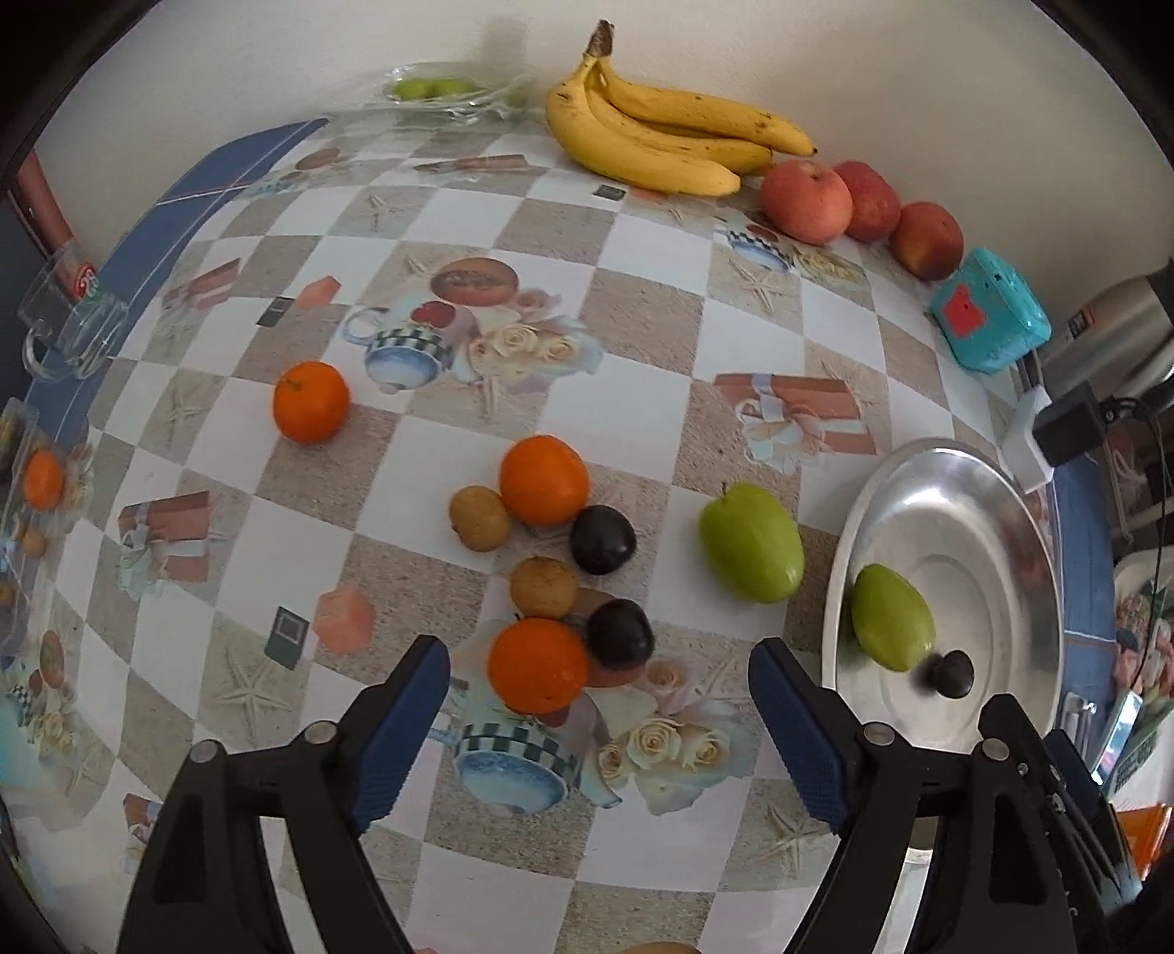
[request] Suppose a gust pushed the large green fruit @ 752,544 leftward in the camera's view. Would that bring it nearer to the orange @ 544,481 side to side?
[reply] yes
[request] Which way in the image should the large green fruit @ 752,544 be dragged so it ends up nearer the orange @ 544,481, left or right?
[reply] left
